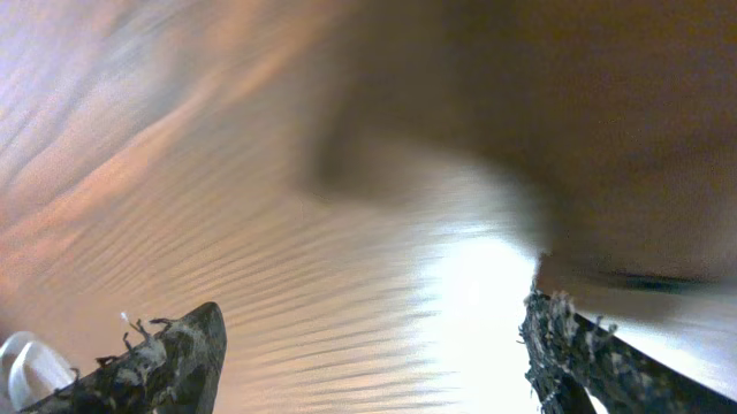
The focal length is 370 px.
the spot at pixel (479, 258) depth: 105 millimetres.
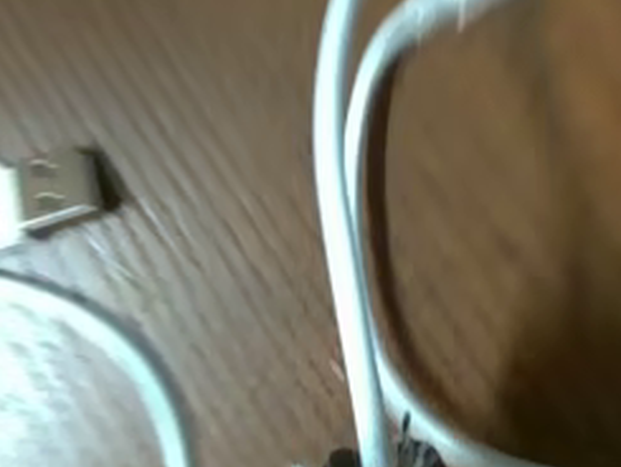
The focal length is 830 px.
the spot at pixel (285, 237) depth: 137 millimetres.
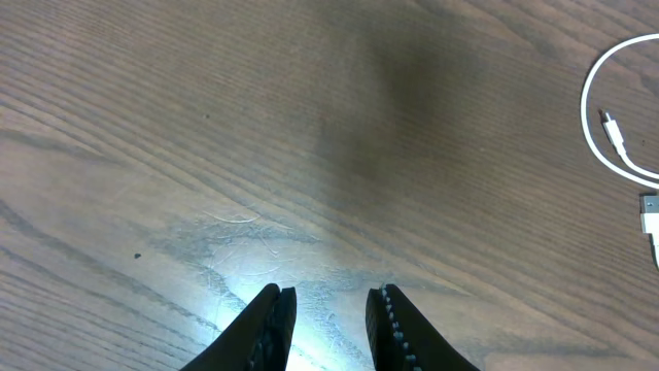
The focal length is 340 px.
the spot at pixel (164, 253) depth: 222 millimetres.
